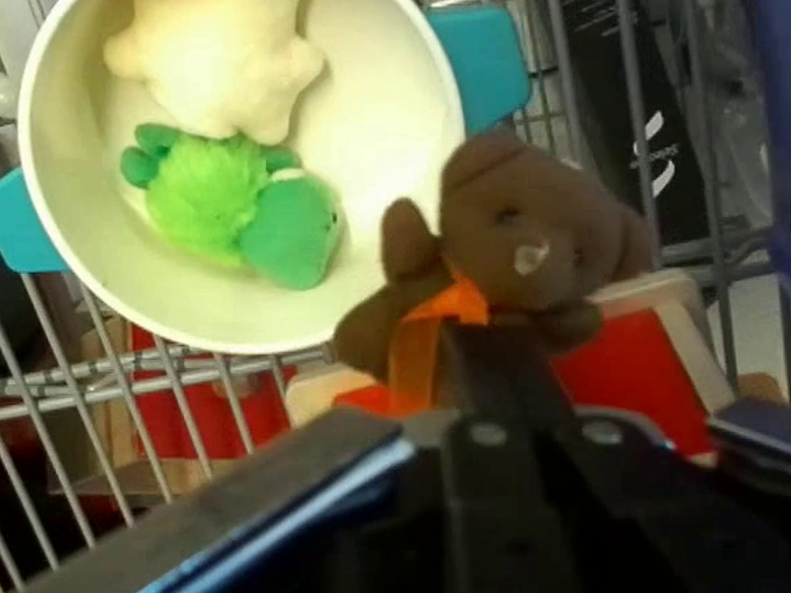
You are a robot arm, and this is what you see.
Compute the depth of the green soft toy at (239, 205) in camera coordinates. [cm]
30.8 cm

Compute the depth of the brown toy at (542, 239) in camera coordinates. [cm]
17.1 cm

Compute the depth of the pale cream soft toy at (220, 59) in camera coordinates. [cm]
29.5 cm

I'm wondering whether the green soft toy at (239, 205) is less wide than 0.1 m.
Yes

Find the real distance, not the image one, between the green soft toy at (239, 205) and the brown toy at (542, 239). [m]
0.152 m

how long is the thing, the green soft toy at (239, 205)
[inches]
2.9 in

